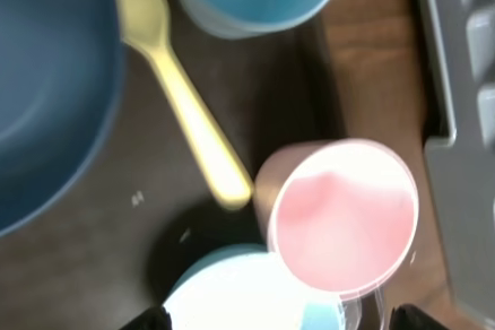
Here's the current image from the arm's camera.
When rendering a z-buffer whose values increase with distance from the camera, which has the larger value, the small light blue plastic cup at (251, 20) or the yellow plastic spoon at (211, 153)?
the yellow plastic spoon
A curtain is raised over the photo from its bottom edge. Which of the small light blue plastic cup at (251, 20) or the yellow plastic spoon at (211, 153) gets covered first?
the yellow plastic spoon
With +z pointing forward from the camera, does the yellow plastic spoon at (211, 153) have the lesser z coordinate compared with the small light blue plastic cup at (251, 20)?
no
